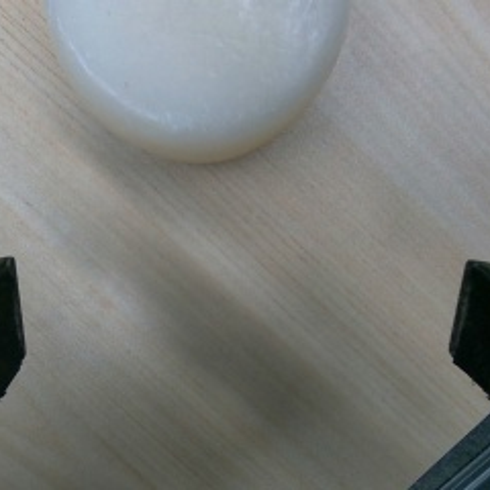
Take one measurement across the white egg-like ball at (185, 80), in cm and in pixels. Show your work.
Actual span ≈ 5.3 cm
Opposite edges: (70, 80), (325, 80)
Span in the image = 325 - 70 = 255 px
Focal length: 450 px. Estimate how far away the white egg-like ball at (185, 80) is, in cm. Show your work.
Distance from the camera = focal length * actual span / span in the image = 450 * 5.3 / 255 = 9.4 cm
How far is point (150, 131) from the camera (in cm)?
9.3
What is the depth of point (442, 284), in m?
0.132
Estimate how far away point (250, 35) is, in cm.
8.6
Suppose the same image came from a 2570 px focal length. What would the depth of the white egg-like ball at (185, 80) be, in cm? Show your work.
Distance from the camera = focal length * actual span / span in the image = 2570 * 5.3 / 255 = 53.4 cm
